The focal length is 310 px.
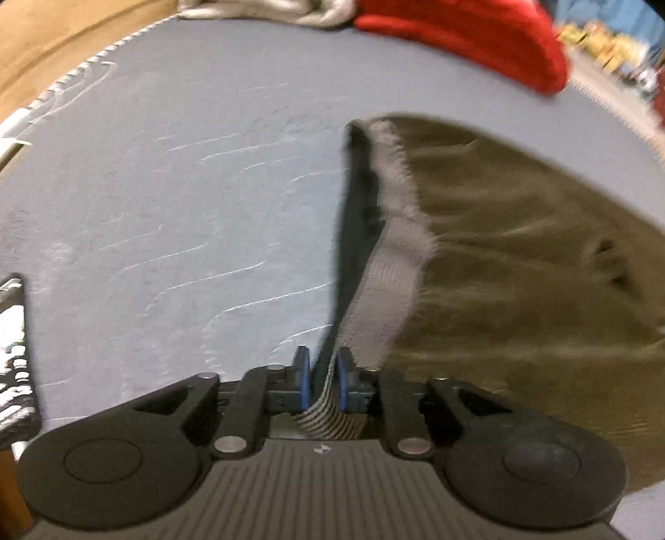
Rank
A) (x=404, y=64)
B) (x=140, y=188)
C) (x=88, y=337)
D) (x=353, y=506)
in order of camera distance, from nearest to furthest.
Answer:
(x=353, y=506), (x=88, y=337), (x=140, y=188), (x=404, y=64)

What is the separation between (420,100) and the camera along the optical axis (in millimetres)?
432

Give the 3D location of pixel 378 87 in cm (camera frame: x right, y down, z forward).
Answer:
(7.6, -29.7, 44.0)

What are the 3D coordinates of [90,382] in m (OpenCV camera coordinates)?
(-0.188, 0.087, 0.176)

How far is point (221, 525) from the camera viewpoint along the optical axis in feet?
0.115

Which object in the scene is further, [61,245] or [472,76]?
[472,76]

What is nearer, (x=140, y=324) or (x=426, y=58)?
(x=140, y=324)

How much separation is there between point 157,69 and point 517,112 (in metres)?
0.721

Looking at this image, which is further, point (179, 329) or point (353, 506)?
point (179, 329)

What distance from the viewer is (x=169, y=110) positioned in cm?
35.9

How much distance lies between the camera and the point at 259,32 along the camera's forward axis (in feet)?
1.898

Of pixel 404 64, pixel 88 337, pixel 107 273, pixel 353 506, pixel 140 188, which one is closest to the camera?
pixel 353 506

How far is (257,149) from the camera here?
12.62 inches

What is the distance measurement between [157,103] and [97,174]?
16.2cm

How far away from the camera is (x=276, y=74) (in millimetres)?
434

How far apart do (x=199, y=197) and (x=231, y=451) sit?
269 mm

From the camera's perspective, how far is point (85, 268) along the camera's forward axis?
0.224 metres

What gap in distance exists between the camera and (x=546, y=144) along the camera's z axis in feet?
1.442

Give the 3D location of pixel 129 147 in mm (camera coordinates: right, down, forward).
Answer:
(-257, -158, 312)

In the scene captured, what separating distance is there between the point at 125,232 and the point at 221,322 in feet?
0.464

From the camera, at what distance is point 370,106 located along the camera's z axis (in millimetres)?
399

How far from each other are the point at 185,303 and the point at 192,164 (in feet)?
0.544

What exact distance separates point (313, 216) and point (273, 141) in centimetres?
12.4
